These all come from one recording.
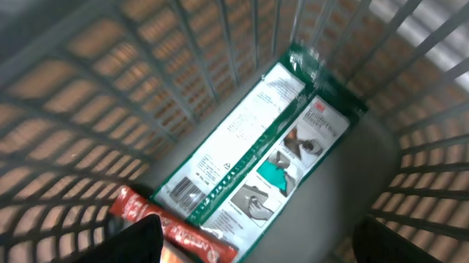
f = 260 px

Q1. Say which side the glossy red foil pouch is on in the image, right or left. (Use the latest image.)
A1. left

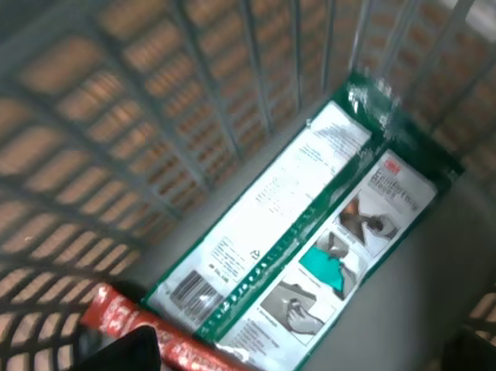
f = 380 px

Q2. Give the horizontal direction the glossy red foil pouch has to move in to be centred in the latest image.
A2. right

